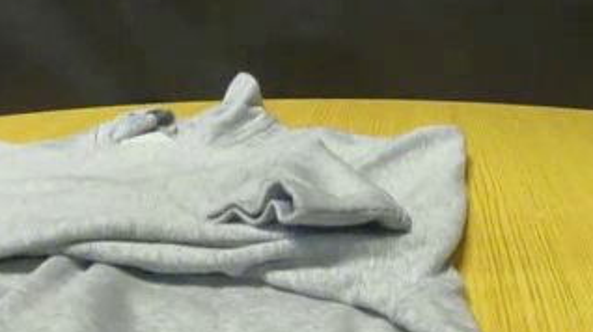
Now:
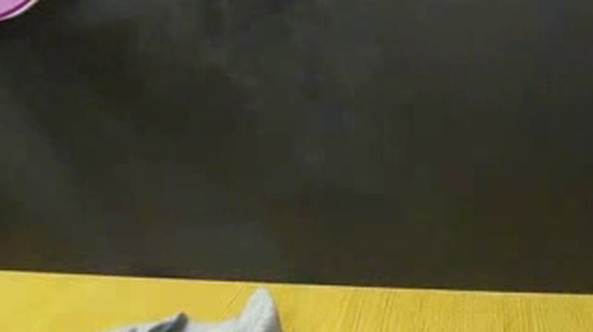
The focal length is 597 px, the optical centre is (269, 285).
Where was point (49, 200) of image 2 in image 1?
[47, 44]
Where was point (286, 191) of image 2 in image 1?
[260, 20]
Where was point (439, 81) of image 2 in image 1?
out of view
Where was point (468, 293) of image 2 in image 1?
[417, 102]
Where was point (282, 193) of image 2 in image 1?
[257, 22]
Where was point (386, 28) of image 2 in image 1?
out of view
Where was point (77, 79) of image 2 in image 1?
out of view
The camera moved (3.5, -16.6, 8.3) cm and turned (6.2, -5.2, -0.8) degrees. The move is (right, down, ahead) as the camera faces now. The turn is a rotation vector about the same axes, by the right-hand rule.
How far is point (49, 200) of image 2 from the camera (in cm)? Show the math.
Same point in image 1: (47, 44)
Lens distortion: too large to triangulate
Estimated depth ≈ 63.9 cm
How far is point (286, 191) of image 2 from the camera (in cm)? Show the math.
Same point in image 1: (260, 20)
Lens distortion: too large to triangulate
Estimated depth ≈ 55.0 cm
